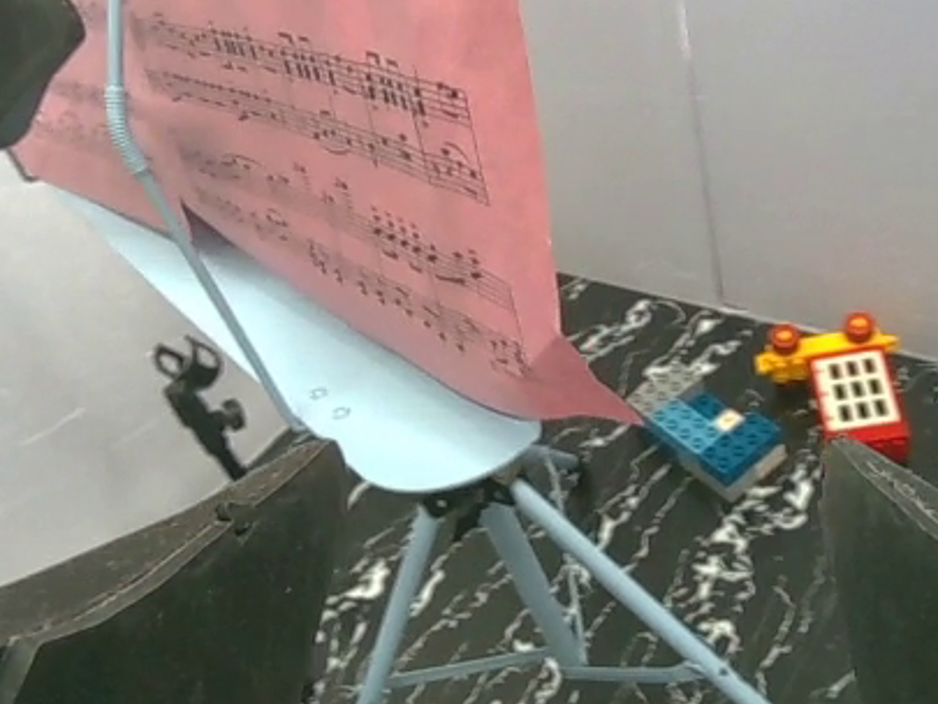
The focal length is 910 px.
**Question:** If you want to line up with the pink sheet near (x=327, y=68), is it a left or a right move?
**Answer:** Left.

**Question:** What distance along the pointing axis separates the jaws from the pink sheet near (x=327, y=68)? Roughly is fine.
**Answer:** 9cm.

